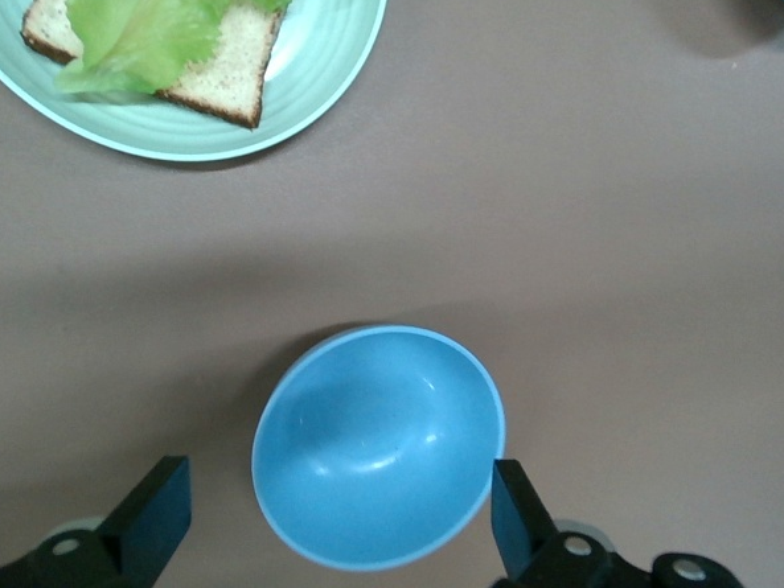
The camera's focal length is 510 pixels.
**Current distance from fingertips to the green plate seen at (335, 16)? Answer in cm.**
Estimated at 22.2 cm.

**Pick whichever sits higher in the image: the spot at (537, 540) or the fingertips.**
The fingertips are higher in the image.

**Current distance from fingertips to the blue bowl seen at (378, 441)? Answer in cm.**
Estimated at 14.7 cm.

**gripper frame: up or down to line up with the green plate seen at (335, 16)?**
It's up.

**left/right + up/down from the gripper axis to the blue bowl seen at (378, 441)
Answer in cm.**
It's 1.2 cm right and 4.9 cm down in the gripper's frame.

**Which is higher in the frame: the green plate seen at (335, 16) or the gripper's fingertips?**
The green plate seen at (335, 16) is higher in the frame.

